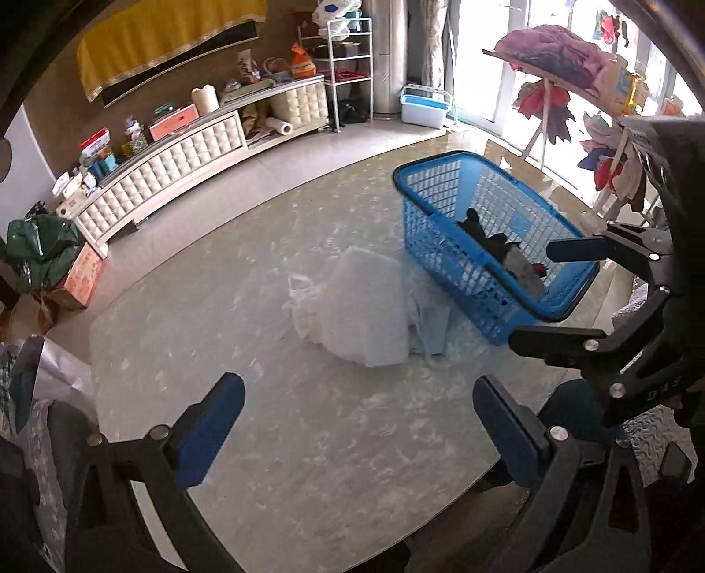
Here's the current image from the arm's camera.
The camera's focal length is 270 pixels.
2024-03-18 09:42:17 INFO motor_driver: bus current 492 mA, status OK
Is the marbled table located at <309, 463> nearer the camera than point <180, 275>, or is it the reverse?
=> The marbled table located at <309, 463> is the nearer one.
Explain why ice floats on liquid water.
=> Ice floats because it is less dense than liquid water.
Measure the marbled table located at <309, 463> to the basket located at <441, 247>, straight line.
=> Close to 308 mm.
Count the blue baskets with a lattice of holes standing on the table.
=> One
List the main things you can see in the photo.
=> Table, plastic basket, plastic bag, clothes, cabinet, shelf rack
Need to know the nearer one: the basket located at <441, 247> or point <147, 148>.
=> Going with the basket located at <441, 247>.
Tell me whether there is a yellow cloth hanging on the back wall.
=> Yes, a yellow cloth hangs on the back wall.
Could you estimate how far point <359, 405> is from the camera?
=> The camera is 308 mm from point <359, 405>.
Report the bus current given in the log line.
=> 492 mA
